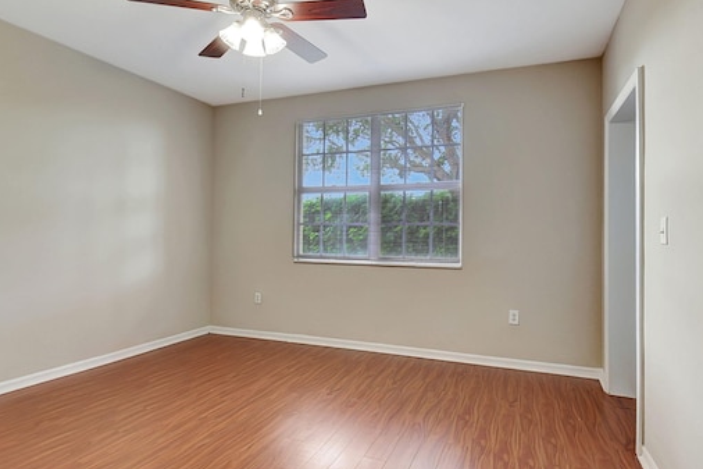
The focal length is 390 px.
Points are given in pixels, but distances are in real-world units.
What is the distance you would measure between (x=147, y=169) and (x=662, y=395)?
419cm

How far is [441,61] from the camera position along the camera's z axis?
3221 mm

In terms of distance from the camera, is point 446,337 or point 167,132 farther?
point 167,132

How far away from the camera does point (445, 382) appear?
9.61 feet

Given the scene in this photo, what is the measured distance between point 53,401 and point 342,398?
6.23 ft

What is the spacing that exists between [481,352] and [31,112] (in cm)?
393

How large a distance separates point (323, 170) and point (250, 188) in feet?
2.83

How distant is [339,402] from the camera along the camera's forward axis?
8.53 feet

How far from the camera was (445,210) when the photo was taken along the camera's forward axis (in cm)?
353

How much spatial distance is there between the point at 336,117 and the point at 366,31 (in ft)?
4.09

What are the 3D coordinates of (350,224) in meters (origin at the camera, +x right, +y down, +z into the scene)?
(0.01, -0.09, 3.96)

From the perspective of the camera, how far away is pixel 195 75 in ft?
12.2

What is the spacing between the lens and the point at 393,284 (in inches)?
145

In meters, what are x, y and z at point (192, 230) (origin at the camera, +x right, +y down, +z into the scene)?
(-1.70, -0.04, 4.34)

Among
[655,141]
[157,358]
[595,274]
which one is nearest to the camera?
[655,141]

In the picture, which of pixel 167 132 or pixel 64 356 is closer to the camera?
pixel 64 356

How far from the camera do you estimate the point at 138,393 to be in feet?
9.17

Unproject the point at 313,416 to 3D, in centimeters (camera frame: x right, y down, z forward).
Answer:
(-23, 113, 240)

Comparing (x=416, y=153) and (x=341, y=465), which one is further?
(x=416, y=153)

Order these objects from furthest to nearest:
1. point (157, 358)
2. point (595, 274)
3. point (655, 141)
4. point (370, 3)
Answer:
point (157, 358) → point (595, 274) → point (370, 3) → point (655, 141)

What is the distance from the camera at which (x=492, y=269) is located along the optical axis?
3.31 m

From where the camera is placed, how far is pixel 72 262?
3.25 m

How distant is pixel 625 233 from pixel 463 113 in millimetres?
1632
